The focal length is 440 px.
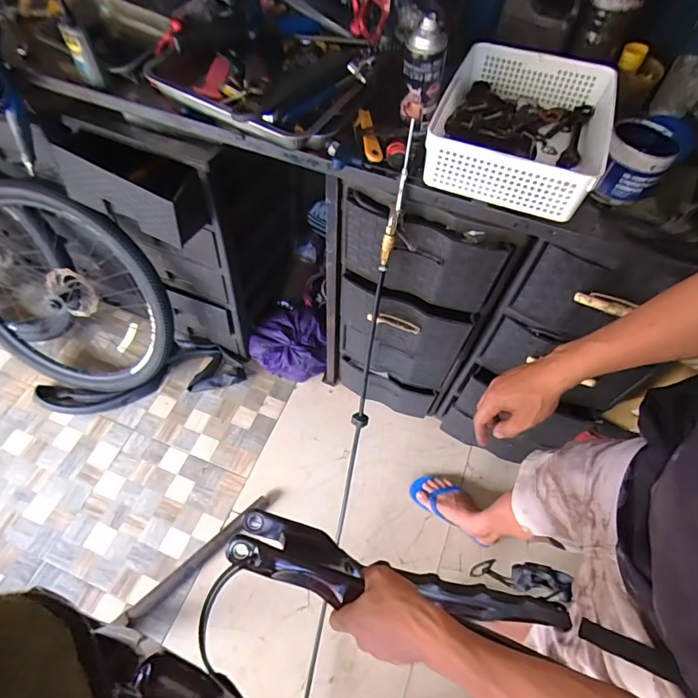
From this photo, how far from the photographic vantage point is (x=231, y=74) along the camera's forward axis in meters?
0.699

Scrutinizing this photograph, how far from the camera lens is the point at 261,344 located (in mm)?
1399

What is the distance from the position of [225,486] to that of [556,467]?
0.943 metres

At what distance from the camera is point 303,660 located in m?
1.076

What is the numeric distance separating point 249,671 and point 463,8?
5.013 ft

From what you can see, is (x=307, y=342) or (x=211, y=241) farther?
(x=307, y=342)

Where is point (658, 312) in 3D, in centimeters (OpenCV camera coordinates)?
(32.0, -3.8, 45.4)

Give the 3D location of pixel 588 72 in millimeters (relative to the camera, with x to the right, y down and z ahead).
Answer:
(409, -474, 750)

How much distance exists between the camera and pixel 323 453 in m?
1.352

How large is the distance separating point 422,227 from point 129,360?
1.122 metres

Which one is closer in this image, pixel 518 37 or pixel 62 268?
pixel 518 37

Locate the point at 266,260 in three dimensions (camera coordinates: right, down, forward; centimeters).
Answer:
(-27.0, -29.0, 142.8)

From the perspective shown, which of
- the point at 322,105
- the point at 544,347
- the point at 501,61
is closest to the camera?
the point at 322,105

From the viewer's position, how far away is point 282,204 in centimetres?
137.2

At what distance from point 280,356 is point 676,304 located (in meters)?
1.093

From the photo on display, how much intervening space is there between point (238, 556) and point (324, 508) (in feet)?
2.581

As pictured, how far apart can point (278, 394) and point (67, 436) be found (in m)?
0.655

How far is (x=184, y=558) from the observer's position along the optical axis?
119.5cm

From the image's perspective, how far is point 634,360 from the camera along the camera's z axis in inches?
18.95

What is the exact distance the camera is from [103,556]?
3.898 ft

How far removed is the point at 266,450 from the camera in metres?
1.345

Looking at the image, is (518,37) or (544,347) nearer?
(518,37)

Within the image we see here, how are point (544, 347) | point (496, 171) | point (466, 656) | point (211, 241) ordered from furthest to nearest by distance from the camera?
point (211, 241) → point (544, 347) → point (496, 171) → point (466, 656)
